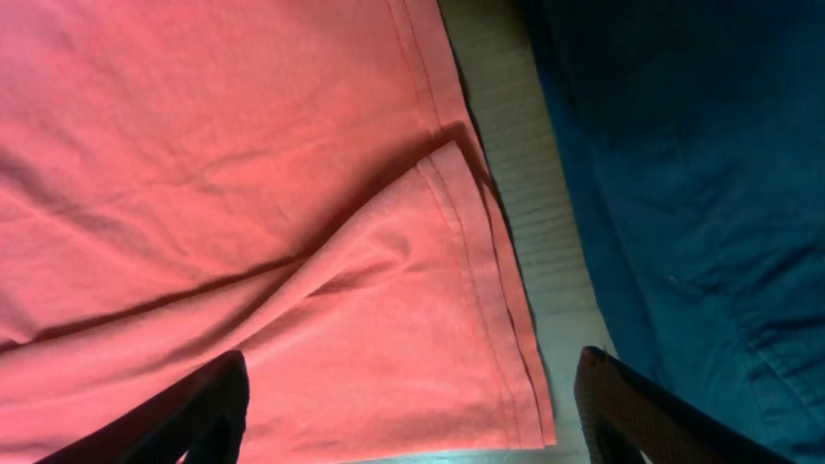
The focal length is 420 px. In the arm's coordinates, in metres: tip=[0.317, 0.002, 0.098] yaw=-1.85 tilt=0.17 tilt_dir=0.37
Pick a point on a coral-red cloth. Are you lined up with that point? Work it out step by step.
Coral-red cloth: at (250, 210)
Where the gripper would land: (434, 237)
Gap right in the image ≈ -0.091 m
Gap up in the image ≈ 0.010 m
Image right, in the arm's axes = (cos(yaw), sin(yaw)) = (cos(-1.85), sin(-1.85)) = (-0.276, -0.961)
Image up, in the arm's axes = (-sin(yaw), cos(yaw)) = (0.961, -0.276)
Move = gap right * image right + gap up * image up = -0.091 * (-0.276, -0.961) + 0.010 * (0.961, -0.276) = (0.035, 0.085) m
Target = tip + move = (0.317, 0.002) + (0.035, 0.085) = (0.352, 0.087) m
Length of the move = sqrt(0.035^2 + 0.085^2) = 0.092 m
Lined up (within 0.02 m)? 0.092 >= 0.02, so no
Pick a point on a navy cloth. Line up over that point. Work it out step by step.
Navy cloth: at (683, 81)
Where the gripper would land: (434, 237)
Gap right in the image ≈ 0.086 m
Gap up in the image ≈ 0.068 m
Image right, in the arm's axes = (cos(yaw), sin(yaw)) = (cos(-1.85), sin(-1.85)) = (-0.276, -0.961)
Image up, in the arm's axes = (-sin(yaw), cos(yaw)) = (0.961, -0.276)
Move = gap right * image right + gap up * image up = 0.086 * (-0.276, -0.961) + 0.068 * (0.961, -0.276) = (0.042, -0.101) m
Target = tip + move = (0.317, 0.002) + (0.042, -0.101) = (0.359, -0.099) m
Length of the move = sqrt(0.042^2 + (-0.101)^2) = 0.109 m
Lined up before moving (within 0.02 m)? 0.109 >= 0.02, so no
